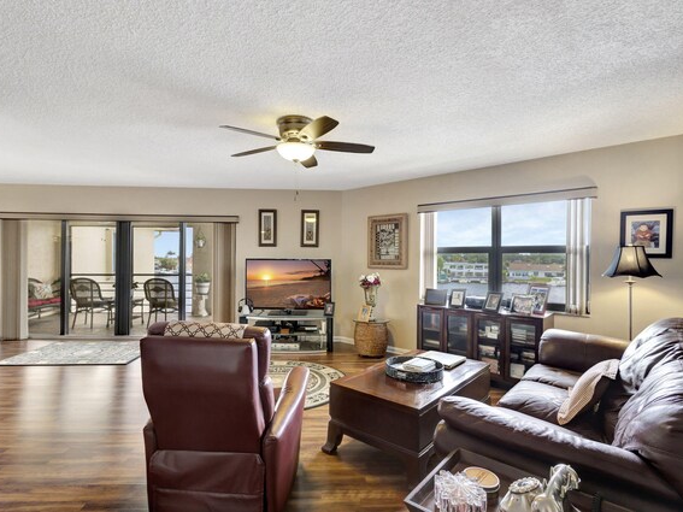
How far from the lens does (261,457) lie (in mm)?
1666

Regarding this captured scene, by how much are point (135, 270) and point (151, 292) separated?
0.42 metres

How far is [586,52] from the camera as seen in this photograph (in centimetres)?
185

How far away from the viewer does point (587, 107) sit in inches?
99.4

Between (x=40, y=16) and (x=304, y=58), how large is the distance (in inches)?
46.4

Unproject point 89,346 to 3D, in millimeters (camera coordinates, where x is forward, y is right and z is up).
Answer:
(4890, -3526, -1264)

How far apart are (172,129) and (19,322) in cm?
461

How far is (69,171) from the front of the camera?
4344 mm

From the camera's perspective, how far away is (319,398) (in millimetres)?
3329

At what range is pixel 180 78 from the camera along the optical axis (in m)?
2.08

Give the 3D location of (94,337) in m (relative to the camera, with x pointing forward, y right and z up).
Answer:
(5.35, -3.78, -1.25)

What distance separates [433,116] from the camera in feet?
8.72

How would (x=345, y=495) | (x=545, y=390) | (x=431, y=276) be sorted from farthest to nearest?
(x=431, y=276)
(x=545, y=390)
(x=345, y=495)

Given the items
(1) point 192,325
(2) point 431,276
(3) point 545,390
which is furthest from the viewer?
(2) point 431,276

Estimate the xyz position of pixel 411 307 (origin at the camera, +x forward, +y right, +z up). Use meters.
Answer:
(4.83, 0.93, -0.70)

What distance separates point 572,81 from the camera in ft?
7.03

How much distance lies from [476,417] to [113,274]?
5.81m

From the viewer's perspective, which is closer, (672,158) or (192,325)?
(192,325)

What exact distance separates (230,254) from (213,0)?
4311 mm

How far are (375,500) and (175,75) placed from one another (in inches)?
104

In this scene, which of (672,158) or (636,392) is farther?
(672,158)

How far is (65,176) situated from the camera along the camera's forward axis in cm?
461
